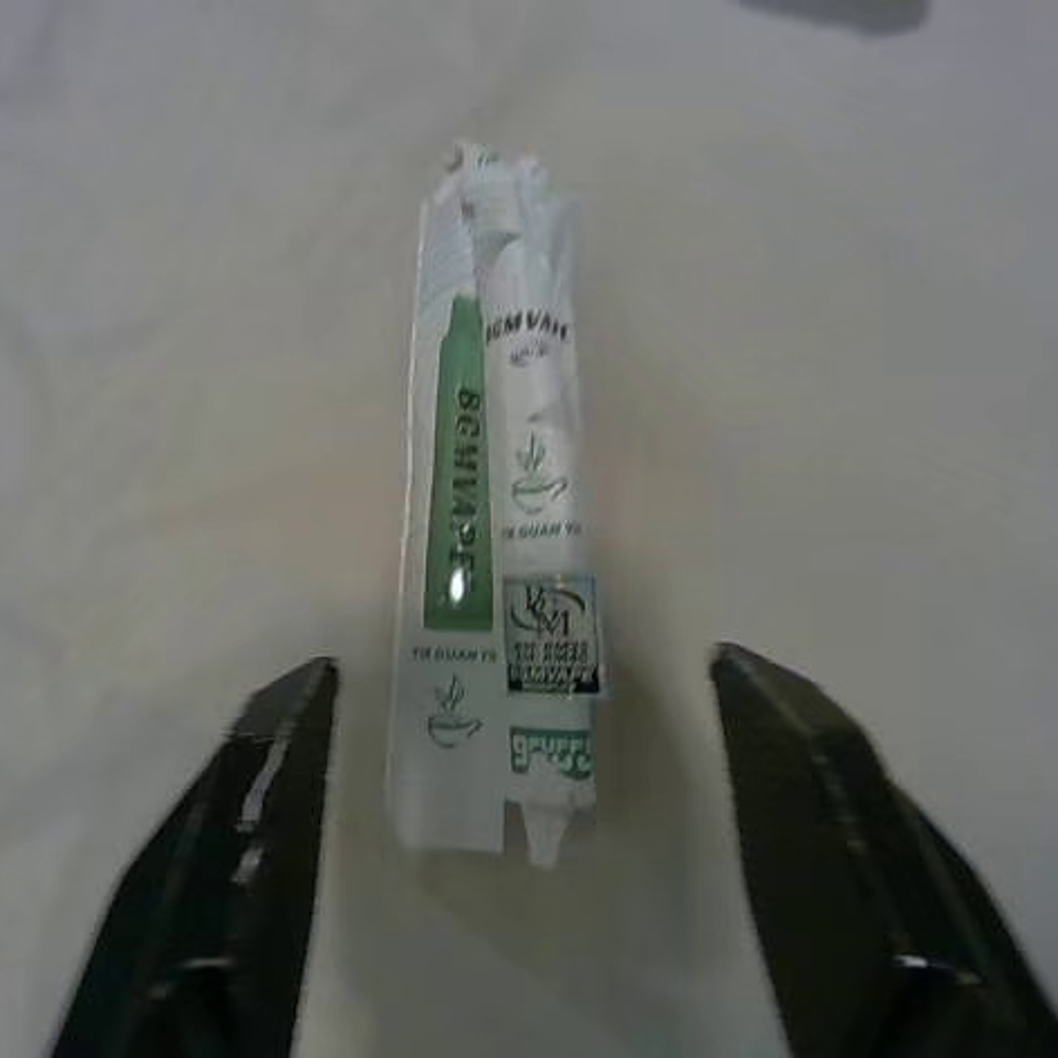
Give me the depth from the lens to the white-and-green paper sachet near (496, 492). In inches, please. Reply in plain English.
Seen from the camera, the white-and-green paper sachet near (496, 492) lies at a depth of 7 inches.
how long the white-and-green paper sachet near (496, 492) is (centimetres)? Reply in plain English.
The true length of the white-and-green paper sachet near (496, 492), not its pixel size, is 13 centimetres.
